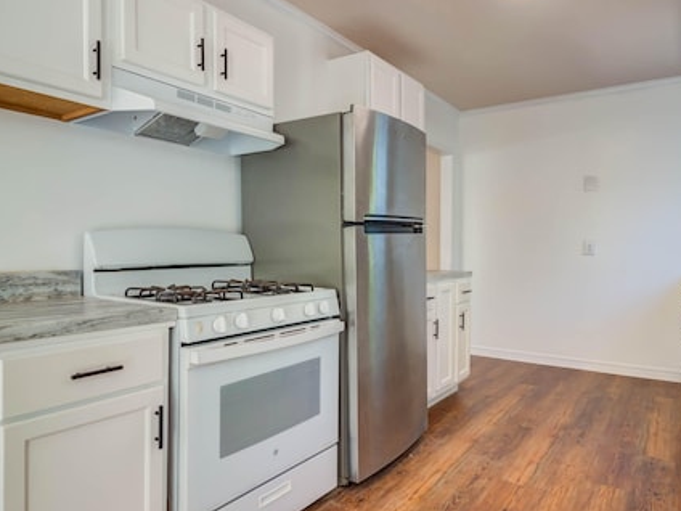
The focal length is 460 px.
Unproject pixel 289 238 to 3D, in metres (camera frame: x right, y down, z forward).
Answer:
(-0.23, -0.08, 2.24)

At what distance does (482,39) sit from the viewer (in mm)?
2889

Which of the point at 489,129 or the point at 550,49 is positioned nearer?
the point at 550,49

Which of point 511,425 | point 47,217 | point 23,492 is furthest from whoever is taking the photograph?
point 511,425

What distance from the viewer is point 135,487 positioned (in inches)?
57.6

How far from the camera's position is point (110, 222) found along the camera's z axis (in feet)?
6.48

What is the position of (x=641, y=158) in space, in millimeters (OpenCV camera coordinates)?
(2490, -805, 3548)

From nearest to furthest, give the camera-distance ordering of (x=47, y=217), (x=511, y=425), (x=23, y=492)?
(x=23, y=492) < (x=47, y=217) < (x=511, y=425)

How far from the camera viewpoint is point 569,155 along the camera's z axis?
3.90m

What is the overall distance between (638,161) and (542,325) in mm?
1625

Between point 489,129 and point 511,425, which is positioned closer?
point 511,425

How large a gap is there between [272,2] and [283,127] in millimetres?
828

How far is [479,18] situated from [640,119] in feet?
6.30

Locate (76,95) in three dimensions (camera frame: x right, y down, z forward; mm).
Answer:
(-822, -507, 1575)

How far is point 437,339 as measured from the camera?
3.02m

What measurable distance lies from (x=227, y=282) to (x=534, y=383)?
2612 millimetres

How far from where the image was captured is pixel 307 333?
6.16 ft

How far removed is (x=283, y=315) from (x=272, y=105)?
102 cm

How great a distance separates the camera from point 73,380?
133cm

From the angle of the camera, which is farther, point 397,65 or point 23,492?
point 397,65

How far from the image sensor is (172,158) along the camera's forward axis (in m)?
2.19

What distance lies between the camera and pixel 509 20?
2613 mm

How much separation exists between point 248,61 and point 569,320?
3.36m
